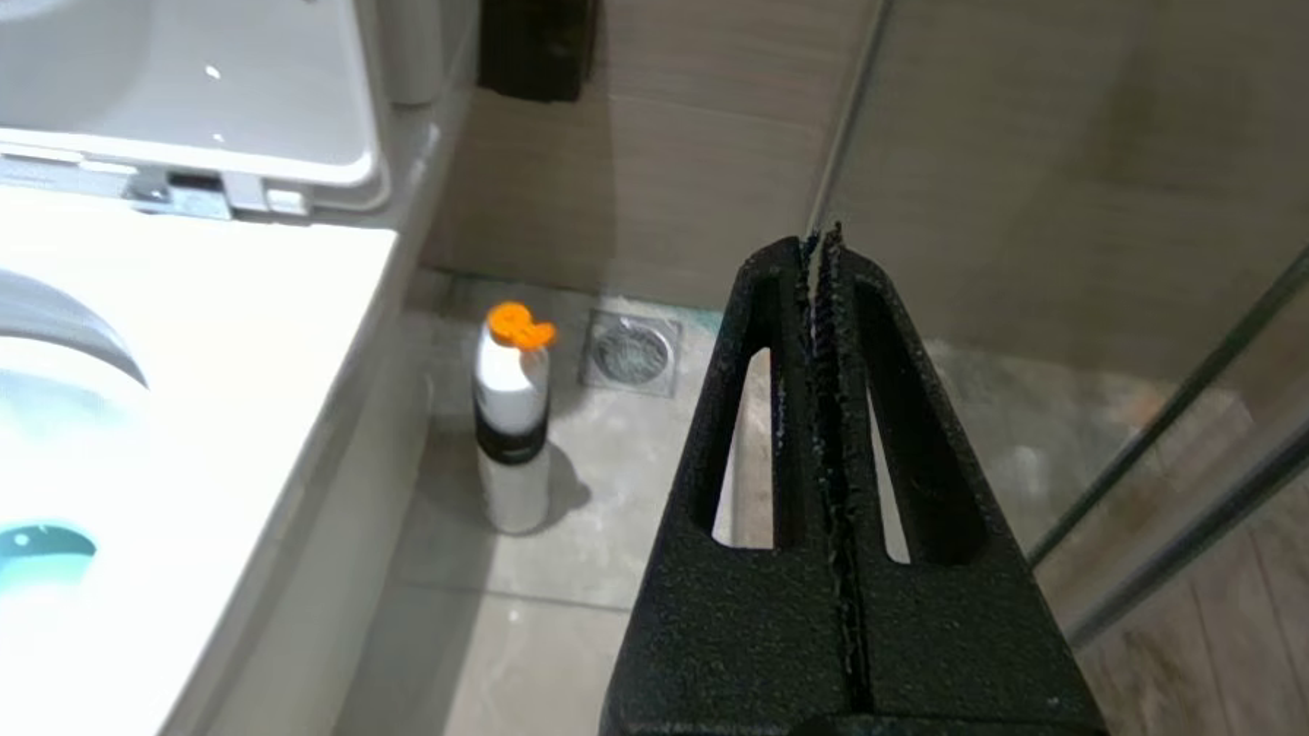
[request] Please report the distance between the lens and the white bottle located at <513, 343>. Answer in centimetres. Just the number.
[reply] 67.1
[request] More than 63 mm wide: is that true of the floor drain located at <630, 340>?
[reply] Yes.
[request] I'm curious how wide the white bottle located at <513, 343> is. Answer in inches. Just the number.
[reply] 2.1
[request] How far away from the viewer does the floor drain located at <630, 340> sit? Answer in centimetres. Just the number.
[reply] 101.1
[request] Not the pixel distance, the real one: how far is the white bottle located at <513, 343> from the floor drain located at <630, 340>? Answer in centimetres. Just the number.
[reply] 34.4
